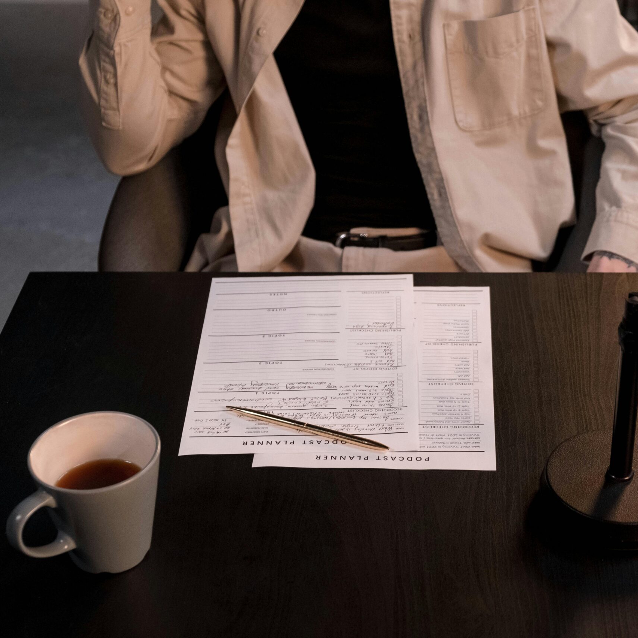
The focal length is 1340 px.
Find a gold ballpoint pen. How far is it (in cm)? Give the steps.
Pixel: (310, 428)
Opposite edges: (225, 406), (390, 447)
Size in the image = √((390 - 225)² + (447 - 406)²) = 170 px
True size ≈ 15.1 cm
Depth = focal length · true size / size in the image = 1340 · 15.1 / 170 = 119.0 cm
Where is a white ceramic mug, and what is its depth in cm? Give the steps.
Pixel: (96, 510)
Opposite edges: (79, 565), (110, 412)
Size in the image = √((110 - 79)² + (565 - 412)²) = 156 px
True size ≈ 12.2 cm
Depth = focal length · true size / size in the image = 1340 · 12.2 / 156 = 104.8 cm
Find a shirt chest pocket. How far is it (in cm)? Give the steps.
Pixel: (495, 69)
Opposite edges: (482, 129), (508, 14)
Size in the image = √((508 - 482)² + (129 - 14)²) = 118 px
True size ≈ 14.6 cm
Depth = focal length · true size / size in the image = 1340 · 14.6 / 118 = 165.8 cm
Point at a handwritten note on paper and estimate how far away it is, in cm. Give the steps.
Pixel: (305, 363)
Opposite edges: (192, 385), (414, 339)
Size in the image = √((414 - 192)² + (385 - 339)²) = 227 px
True size ≈ 21.6 cm
Depth = focal length · true size / size in the image = 1340 · 21.6 / 227 = 127.5 cm
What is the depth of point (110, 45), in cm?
157.6
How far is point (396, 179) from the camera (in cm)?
176.6
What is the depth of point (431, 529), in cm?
110.2
